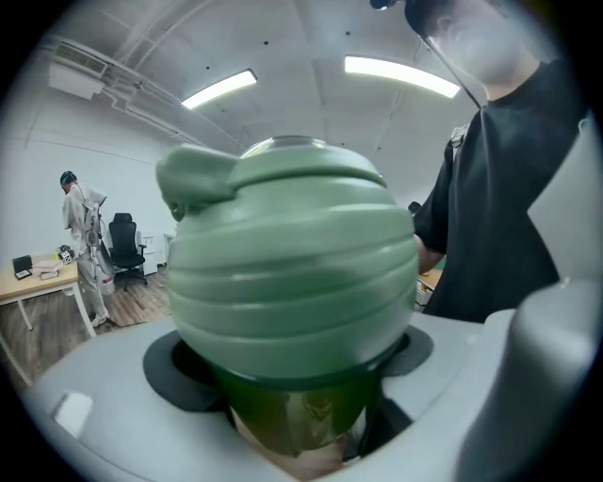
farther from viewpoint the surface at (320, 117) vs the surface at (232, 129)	the surface at (232, 129)
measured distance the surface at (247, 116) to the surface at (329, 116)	1.92 metres
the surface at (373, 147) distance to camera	3.44 metres
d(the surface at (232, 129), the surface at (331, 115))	2.66 metres
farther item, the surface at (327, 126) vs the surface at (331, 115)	the surface at (327, 126)
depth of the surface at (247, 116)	2.66 metres
